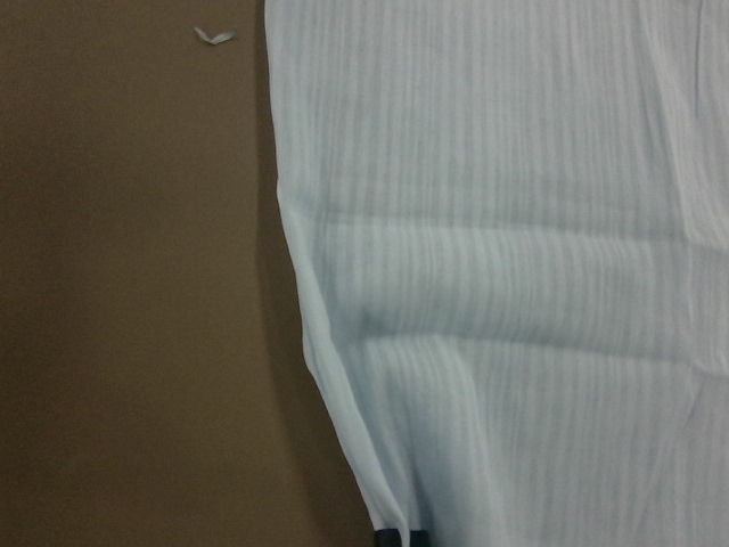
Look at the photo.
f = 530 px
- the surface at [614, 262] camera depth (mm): 185
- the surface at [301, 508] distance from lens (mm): 159
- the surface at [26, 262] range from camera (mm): 164
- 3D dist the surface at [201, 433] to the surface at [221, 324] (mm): 33
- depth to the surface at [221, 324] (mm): 167
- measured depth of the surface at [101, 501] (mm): 153
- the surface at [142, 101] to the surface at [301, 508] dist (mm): 142
